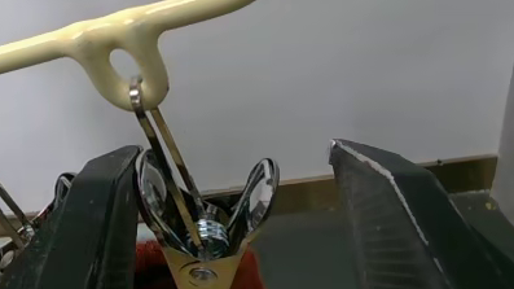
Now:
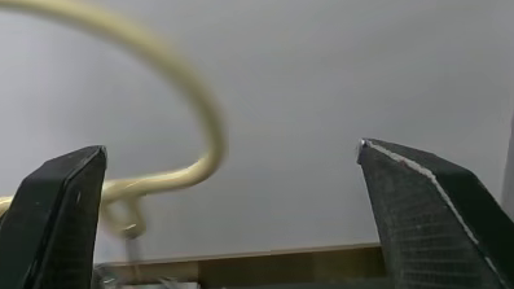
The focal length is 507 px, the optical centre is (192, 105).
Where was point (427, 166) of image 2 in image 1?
on the gripper
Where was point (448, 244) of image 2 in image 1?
on the gripper
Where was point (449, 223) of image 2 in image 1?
on the gripper
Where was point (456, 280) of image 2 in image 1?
on the gripper
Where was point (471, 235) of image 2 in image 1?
on the gripper
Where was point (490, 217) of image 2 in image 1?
on the gripper
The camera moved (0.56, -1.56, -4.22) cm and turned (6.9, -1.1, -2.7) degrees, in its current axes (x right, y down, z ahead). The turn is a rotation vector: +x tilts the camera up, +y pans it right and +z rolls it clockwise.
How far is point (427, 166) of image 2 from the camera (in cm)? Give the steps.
In image 1: it moves with the camera, so can't triangulate
Estimated depth ≈ 8.2 cm
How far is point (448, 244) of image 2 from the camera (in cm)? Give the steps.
In image 1: it moves with the camera, so can't triangulate
Estimated depth ≈ 7.3 cm
